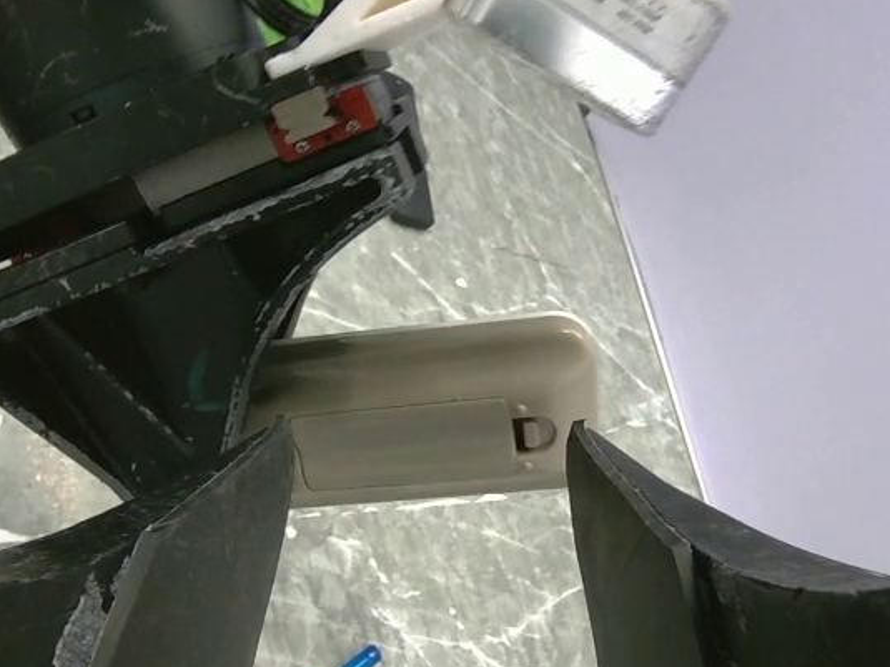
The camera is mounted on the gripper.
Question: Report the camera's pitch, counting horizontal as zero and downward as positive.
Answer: 43°.

